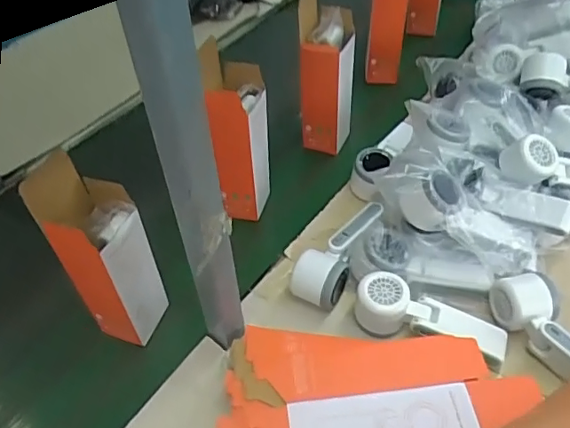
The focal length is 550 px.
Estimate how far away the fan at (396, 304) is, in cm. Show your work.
Edge pixels: (355, 300), (507, 334)
True size: about 17.1 cm
Size in the image = sqrt((507 - 355)^2 + (334 - 300)^2) = 156 px
Distance = focal length * true size / size in the image = 550 * 17.1 / 156 = 60.3 cm
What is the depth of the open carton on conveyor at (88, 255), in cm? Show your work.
Edge pixels: (48, 154), (154, 331)
True size: about 21.3 cm
Size in the image = sqrt((154 - 48)^2 + (331 - 154)^2) = 206 px
Distance = focal length * true size / size in the image = 550 * 21.3 / 206 = 56.9 cm
